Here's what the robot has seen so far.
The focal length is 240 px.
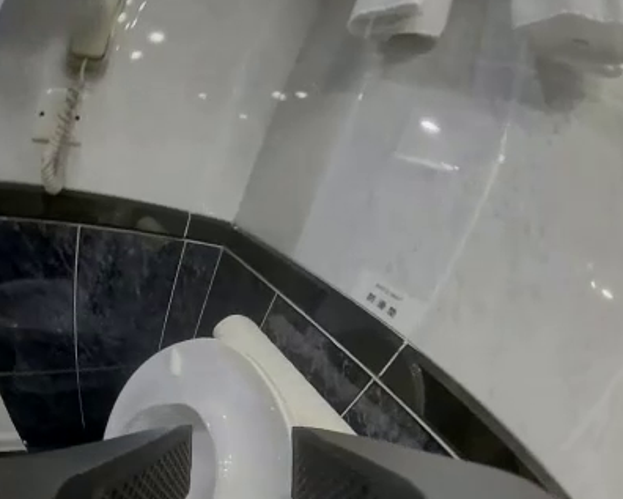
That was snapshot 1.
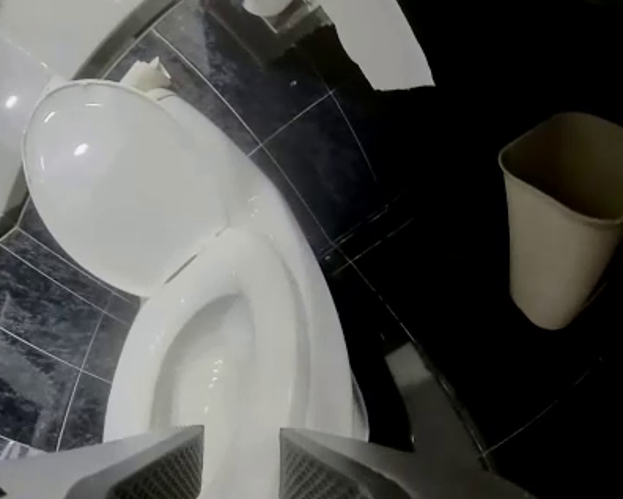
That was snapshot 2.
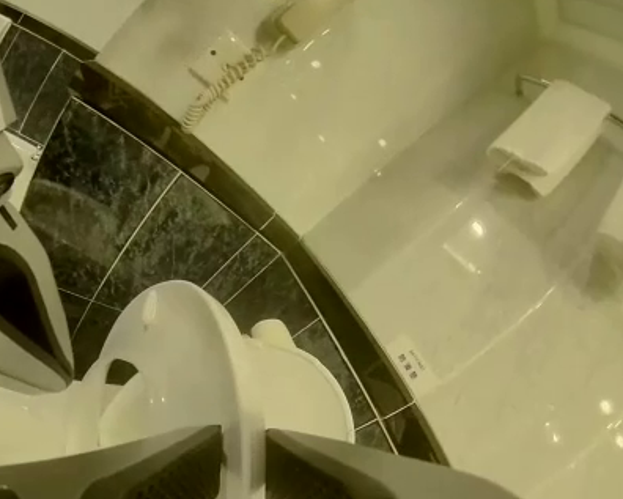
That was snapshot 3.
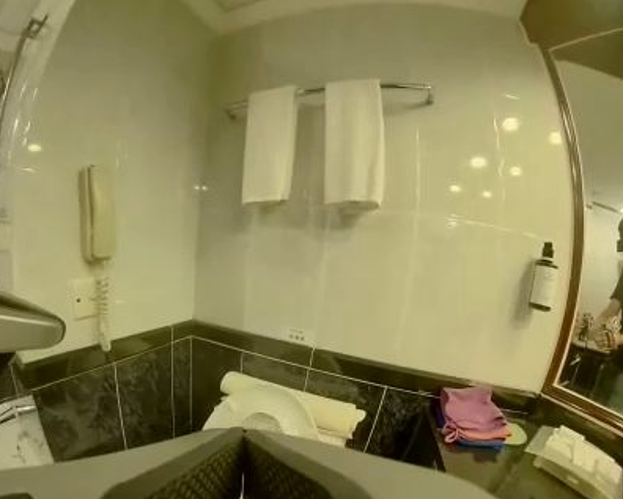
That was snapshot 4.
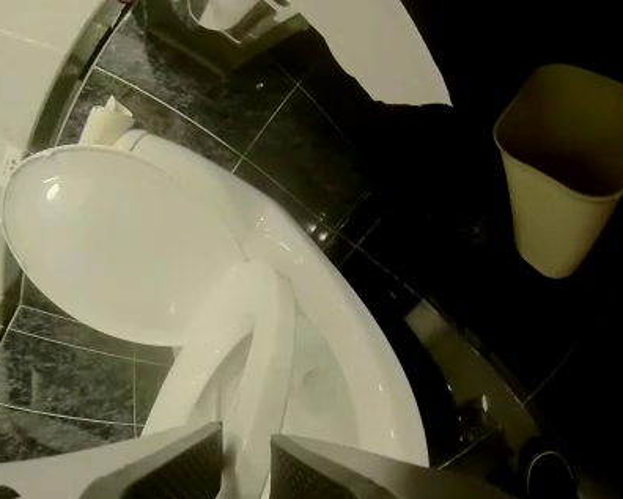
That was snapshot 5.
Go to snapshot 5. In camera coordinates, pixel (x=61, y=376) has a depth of 32.9 cm.
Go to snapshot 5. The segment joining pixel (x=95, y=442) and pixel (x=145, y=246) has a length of 49.7 cm.
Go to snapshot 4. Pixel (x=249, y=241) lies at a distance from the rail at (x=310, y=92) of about 48.2 cm.
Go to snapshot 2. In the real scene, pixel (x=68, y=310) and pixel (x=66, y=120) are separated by 51.5 cm, point to point.
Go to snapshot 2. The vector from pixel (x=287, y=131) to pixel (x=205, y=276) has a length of 47.5 cm.
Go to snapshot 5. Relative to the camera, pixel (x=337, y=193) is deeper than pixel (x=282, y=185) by 11.4 cm.
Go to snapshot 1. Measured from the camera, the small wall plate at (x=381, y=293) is 33.2 cm away.
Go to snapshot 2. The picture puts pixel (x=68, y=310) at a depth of 43.4 cm.
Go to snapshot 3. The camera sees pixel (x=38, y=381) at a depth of 5.9 cm.
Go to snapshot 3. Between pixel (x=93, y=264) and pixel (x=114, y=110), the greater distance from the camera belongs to pixel (x=93, y=264).
